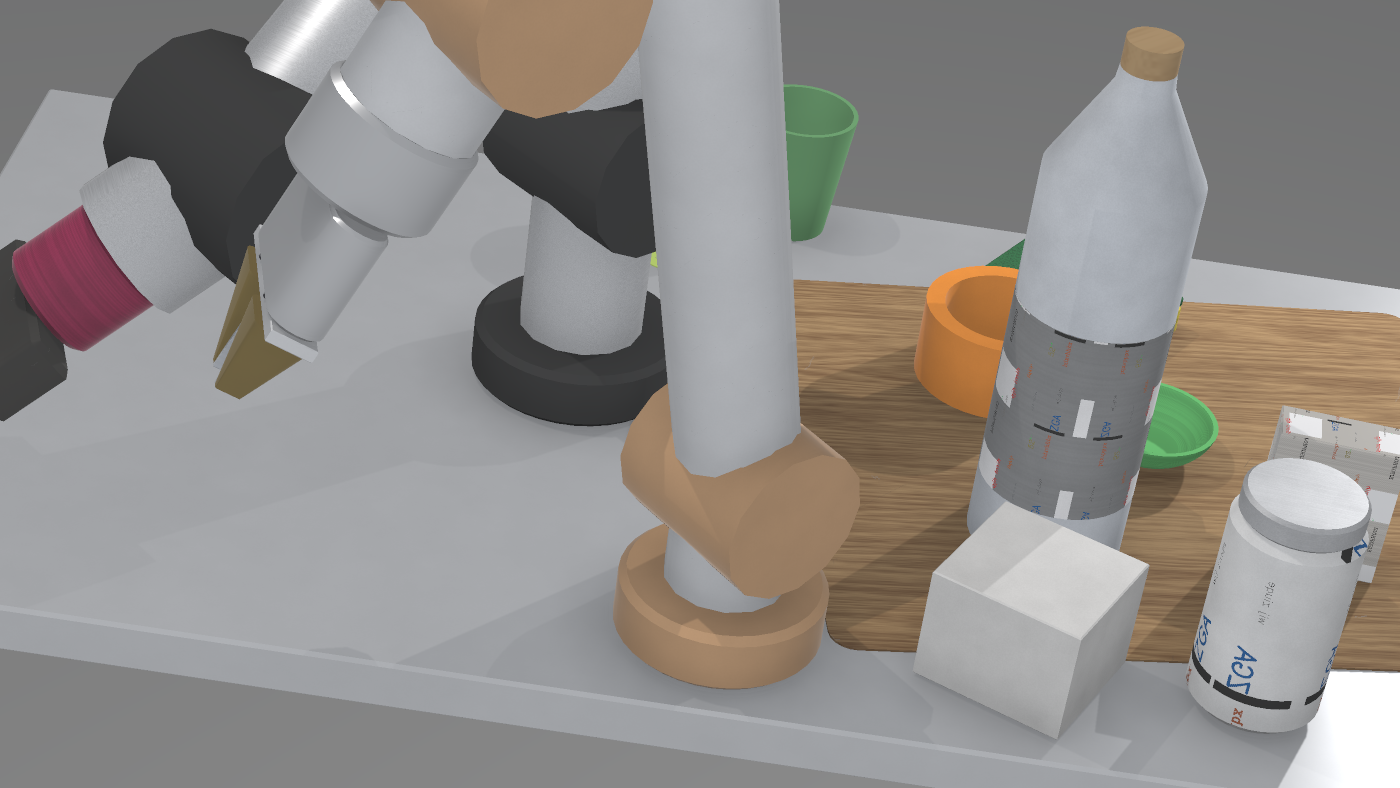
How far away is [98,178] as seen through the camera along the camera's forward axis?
1.390m

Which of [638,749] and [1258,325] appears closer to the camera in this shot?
[1258,325]

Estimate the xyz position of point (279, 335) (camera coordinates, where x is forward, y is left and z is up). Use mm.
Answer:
(1225, 171, 24)

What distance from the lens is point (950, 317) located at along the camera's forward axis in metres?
1.790

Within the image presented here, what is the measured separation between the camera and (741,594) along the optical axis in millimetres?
1541

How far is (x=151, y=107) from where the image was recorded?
138.0 cm

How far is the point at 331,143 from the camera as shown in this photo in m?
1.209

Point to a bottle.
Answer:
(1095,302)

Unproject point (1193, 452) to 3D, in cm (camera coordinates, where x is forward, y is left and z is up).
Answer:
(174.5, -28.7, -3.4)

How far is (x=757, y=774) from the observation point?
116.00 inches

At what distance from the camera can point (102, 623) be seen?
1.534 meters

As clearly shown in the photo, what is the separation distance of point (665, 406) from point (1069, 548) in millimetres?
228

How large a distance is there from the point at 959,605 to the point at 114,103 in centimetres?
49.5

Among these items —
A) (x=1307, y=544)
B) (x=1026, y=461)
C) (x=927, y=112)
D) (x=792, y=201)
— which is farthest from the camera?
(x=927, y=112)

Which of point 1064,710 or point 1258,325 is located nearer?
point 1064,710

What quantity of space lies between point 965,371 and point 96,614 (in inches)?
21.30

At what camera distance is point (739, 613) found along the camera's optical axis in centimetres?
154.6

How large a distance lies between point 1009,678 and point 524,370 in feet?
1.152
